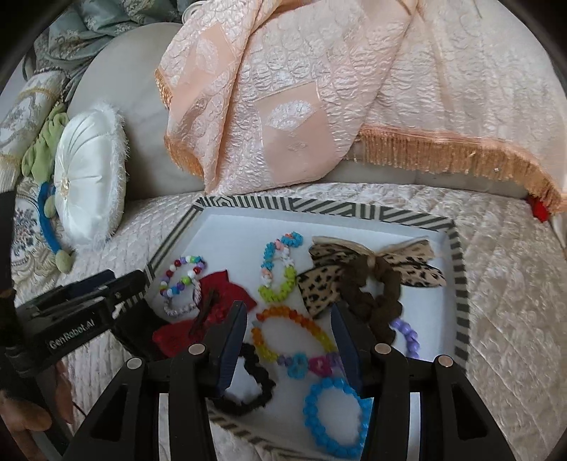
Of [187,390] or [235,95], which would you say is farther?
[235,95]

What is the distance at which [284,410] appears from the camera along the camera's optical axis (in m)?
0.14

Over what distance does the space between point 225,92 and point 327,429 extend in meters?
0.39

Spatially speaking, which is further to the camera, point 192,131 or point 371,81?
point 192,131

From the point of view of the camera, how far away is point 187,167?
0.35 metres

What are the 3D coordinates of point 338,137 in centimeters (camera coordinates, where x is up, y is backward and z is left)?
(13.9, -23.4, -6.4)

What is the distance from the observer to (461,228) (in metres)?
0.20

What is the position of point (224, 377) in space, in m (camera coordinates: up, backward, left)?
(-0.047, -0.070, 0.023)

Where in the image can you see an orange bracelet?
(293, 331)

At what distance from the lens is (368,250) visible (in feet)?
0.62

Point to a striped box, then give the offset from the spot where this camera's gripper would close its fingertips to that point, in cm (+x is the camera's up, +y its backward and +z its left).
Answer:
(319,209), offset (8.3, -10.9, -3.6)

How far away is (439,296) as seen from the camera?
6.45 inches

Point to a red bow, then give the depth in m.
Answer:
(212, 312), 0.194 m

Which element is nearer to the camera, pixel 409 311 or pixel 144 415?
pixel 144 415

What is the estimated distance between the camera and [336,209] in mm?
228

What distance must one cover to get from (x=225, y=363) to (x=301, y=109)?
0.27 metres

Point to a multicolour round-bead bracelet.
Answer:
[182, 275]

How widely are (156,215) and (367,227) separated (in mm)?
408

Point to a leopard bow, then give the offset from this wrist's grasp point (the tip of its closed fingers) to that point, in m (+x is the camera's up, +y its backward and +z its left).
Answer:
(368,273), offset (0.018, -0.050, -0.071)

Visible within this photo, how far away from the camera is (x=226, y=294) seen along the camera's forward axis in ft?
0.68

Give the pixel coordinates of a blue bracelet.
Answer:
(335, 411)

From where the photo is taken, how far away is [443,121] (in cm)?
17.5

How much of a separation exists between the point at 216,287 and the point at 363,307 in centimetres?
14.2
